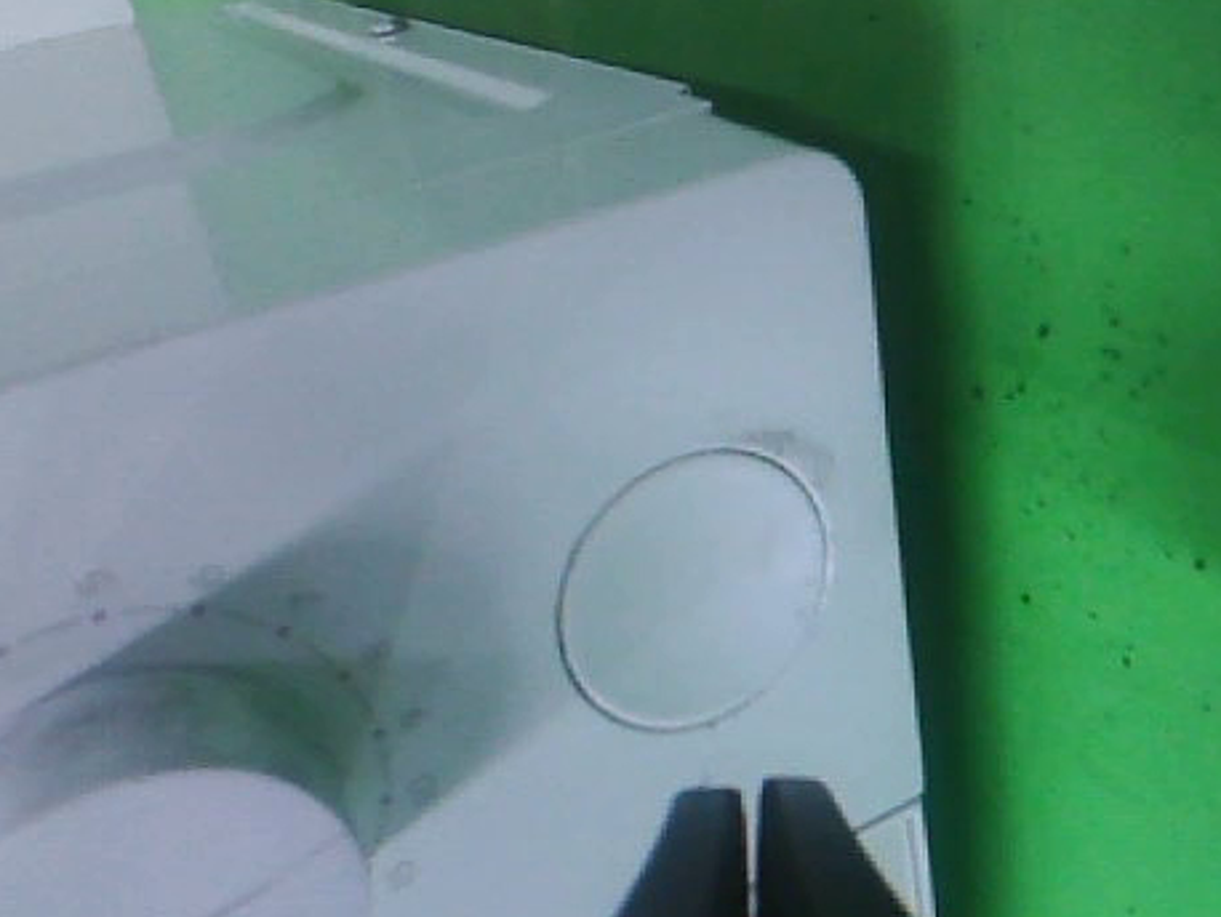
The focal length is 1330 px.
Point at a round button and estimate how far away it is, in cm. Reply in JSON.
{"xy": [694, 590], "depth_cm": 15.2}
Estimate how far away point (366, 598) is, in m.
0.14
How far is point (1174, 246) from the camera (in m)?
0.12
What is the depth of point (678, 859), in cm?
10.0
